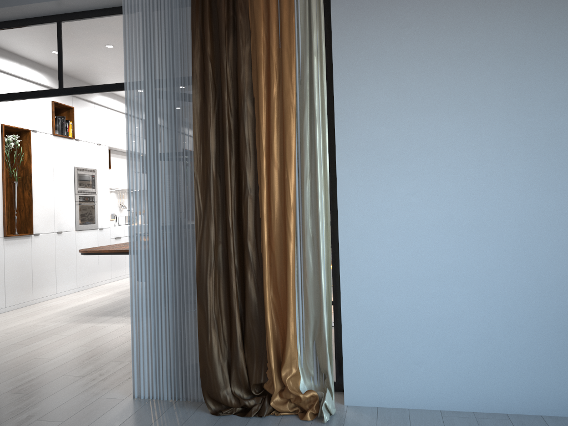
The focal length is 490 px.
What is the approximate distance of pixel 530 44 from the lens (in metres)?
2.79

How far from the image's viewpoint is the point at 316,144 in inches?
114

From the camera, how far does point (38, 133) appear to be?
6933mm

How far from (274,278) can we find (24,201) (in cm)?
515

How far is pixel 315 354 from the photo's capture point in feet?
9.72

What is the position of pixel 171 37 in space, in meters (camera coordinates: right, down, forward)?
(-0.73, -1.06, 3.20)

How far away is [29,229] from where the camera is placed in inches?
264

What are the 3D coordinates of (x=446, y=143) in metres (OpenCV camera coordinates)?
(0.95, -0.33, 2.88)

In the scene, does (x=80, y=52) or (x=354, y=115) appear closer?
(x=354, y=115)

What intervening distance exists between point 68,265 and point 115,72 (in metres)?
4.82

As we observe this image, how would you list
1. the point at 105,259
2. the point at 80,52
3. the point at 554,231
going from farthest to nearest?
the point at 105,259 > the point at 80,52 > the point at 554,231

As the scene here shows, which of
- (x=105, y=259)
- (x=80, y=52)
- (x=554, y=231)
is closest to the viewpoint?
(x=554, y=231)

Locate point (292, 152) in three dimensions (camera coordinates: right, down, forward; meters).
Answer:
(0.05, -0.29, 2.94)

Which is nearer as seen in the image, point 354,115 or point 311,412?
point 311,412

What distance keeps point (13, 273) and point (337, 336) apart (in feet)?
16.4

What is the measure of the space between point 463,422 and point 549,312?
2.55ft

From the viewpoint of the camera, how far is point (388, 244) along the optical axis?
9.65 ft

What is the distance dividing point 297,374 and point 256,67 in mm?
1878

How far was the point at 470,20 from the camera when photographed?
2.85m

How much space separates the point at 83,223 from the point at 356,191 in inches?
231

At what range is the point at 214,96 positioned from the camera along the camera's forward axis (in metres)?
3.04

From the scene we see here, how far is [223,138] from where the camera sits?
2.99 metres
